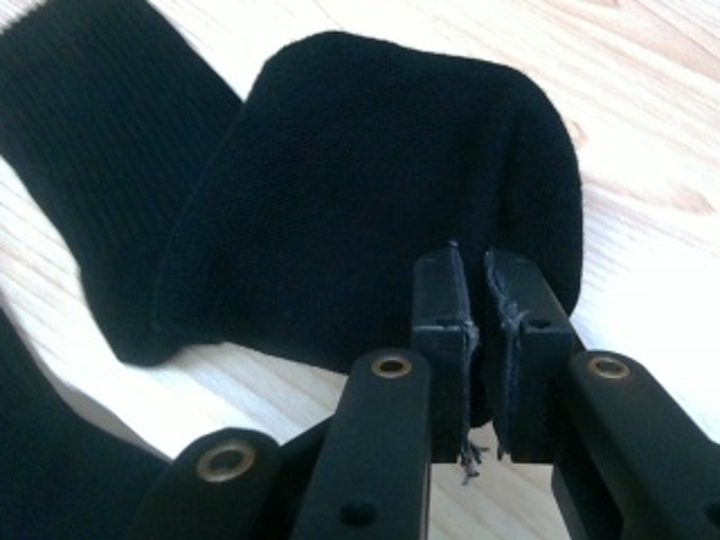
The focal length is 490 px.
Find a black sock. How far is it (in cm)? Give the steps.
Pixel: (95, 102)
Edges: (48, 214), (234, 96)
Size in the image = sqrt((234 - 48)**2 + (214 - 96)**2) = 220 px
Actual size ~ 7.2 cm
Depth = focal length * actual size / size in the image = 490 * 7.2 / 220 = 16.0 cm
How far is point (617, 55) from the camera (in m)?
0.188
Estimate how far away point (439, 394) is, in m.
0.080
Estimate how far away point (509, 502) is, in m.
0.141
